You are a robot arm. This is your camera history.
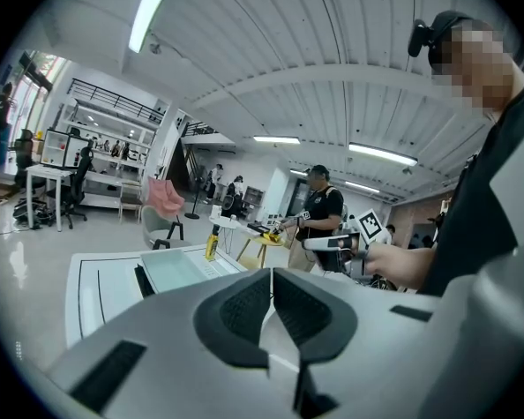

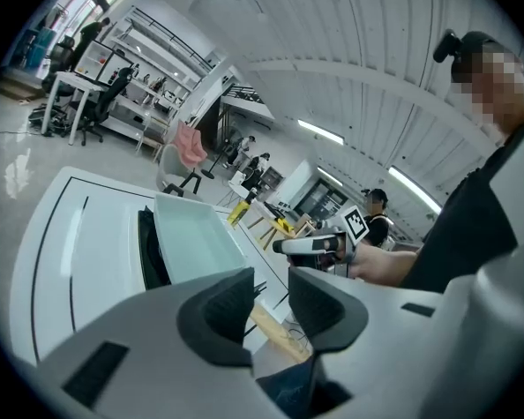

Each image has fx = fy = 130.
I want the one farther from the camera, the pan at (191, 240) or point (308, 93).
point (308, 93)
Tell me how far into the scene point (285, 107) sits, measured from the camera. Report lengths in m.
3.2
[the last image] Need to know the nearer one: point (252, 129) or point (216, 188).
point (216, 188)
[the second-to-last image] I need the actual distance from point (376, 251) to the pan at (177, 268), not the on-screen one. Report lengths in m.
0.6
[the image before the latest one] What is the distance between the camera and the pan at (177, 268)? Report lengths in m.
0.4
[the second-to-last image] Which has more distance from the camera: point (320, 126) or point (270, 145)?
point (270, 145)
